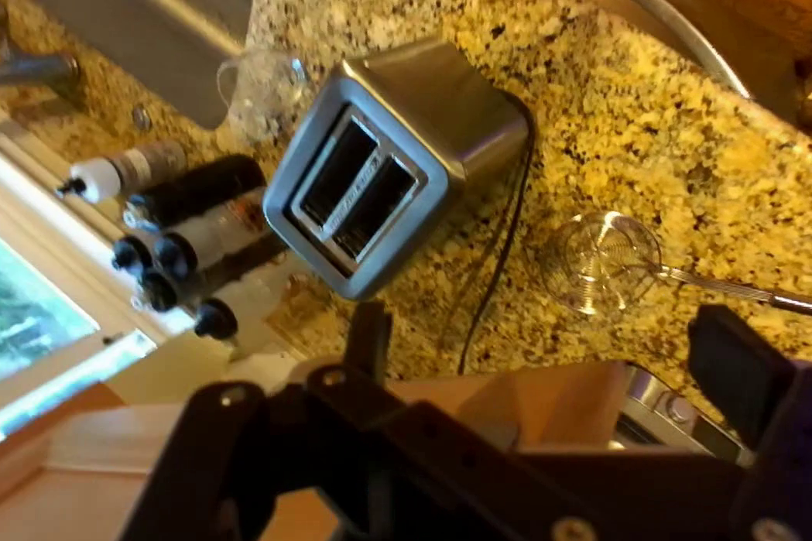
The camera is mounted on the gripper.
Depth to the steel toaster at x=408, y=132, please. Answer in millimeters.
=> Roughly 556 millimeters.
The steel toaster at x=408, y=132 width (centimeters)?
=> Something like 18.1 centimeters.
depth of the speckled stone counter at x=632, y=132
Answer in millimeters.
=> 644 millimeters from the camera.
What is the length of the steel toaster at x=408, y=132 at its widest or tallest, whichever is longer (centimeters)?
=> I'd put the steel toaster at x=408, y=132 at 31.5 centimeters.
